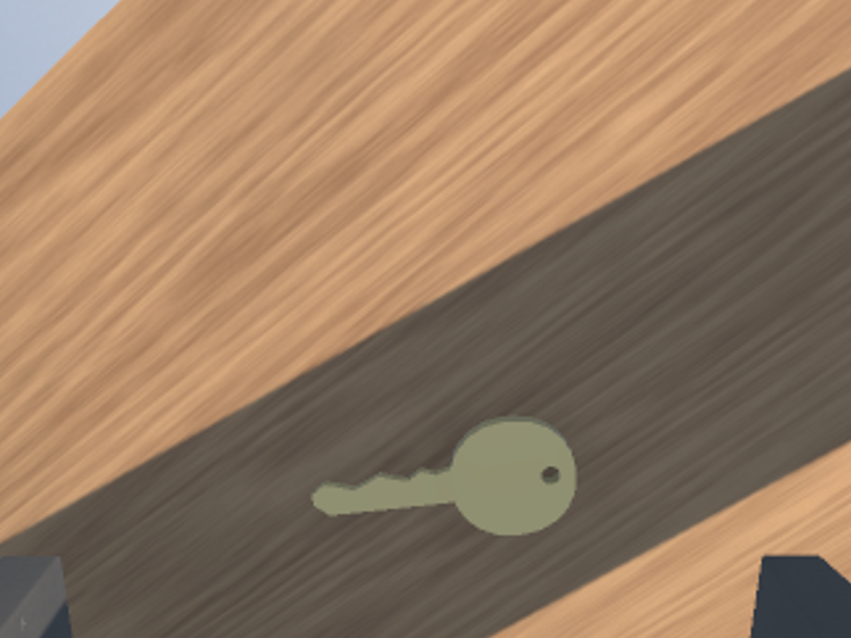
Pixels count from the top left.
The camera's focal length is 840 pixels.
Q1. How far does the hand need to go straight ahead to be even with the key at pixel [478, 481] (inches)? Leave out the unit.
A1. 2.1

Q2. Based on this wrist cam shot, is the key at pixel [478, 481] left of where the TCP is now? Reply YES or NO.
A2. NO

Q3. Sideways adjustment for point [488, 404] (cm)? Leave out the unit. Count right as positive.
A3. 1.6

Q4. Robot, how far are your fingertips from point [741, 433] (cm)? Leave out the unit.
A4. 8.8

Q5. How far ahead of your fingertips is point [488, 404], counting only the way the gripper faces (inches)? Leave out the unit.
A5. 2.2

